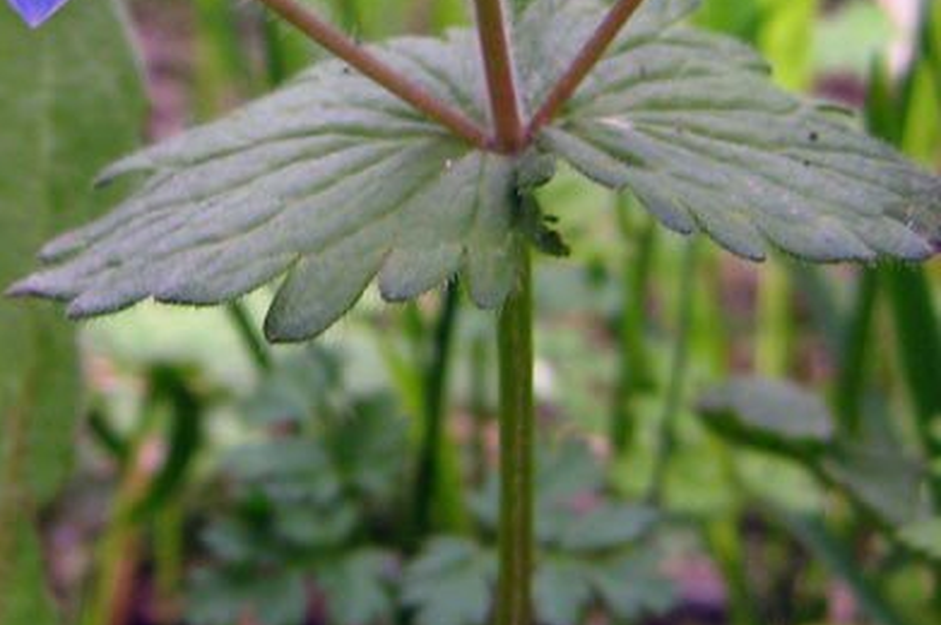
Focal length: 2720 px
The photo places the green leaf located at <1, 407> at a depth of 15 cm.
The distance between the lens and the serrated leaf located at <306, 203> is 11 cm.
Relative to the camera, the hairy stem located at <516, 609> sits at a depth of 12 cm.
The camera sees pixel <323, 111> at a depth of 12 cm.
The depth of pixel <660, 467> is 16 cm.
